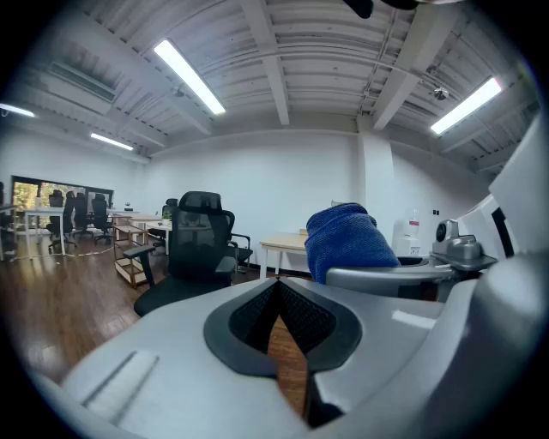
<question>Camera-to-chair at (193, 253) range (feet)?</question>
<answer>2.8</answer>
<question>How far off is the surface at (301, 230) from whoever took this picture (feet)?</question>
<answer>6.7</answer>
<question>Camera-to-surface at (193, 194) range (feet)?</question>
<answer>3.0</answer>
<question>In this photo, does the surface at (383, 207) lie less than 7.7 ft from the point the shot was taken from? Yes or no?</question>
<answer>yes</answer>
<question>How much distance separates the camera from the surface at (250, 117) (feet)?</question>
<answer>7.3</answer>
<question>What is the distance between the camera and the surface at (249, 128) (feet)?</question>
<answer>7.3</answer>
